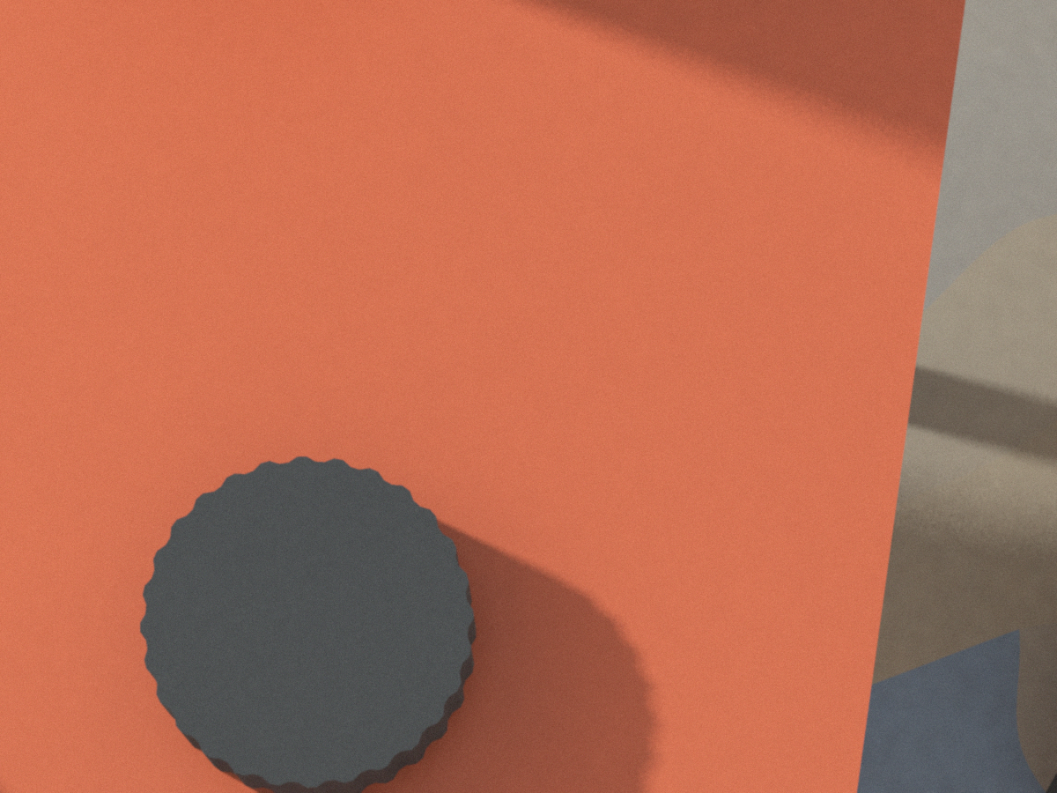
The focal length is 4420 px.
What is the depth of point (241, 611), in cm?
50.5
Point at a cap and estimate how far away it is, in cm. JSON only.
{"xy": [309, 627], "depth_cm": 50.5}
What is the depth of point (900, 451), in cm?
52.5
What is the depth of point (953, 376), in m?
1.19
